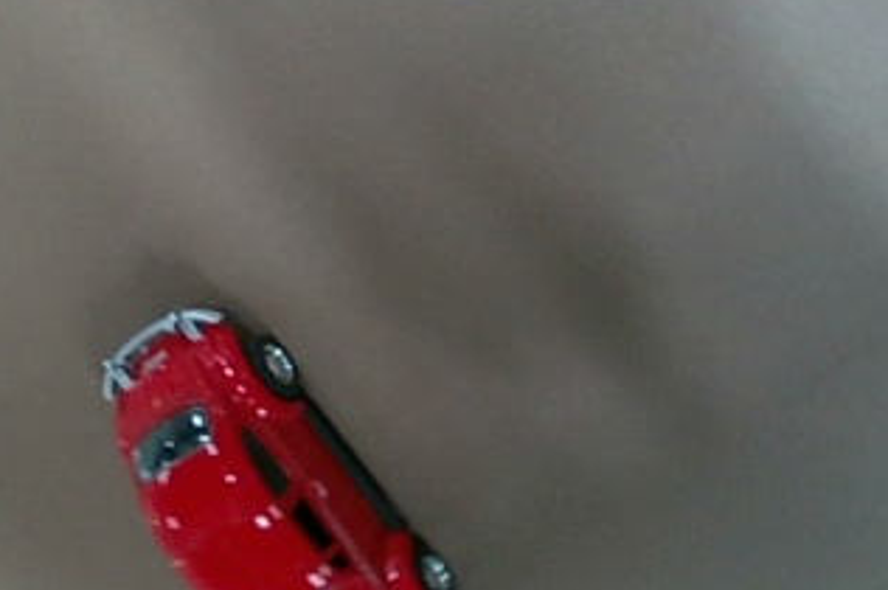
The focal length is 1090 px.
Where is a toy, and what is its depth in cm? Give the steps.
Location: (262, 507)
Edges: (188, 578), (351, 454)
Apparent size = √((351 − 188)² + (578 − 454)²) = 205 px
Actual size ≈ 5.0 cm
Depth = focal length × actual size ÷ apparent size = 1090 × 5.0 ÷ 205 = 26.6 cm
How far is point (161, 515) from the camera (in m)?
0.259
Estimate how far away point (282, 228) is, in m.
0.269
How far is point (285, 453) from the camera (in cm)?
25.9
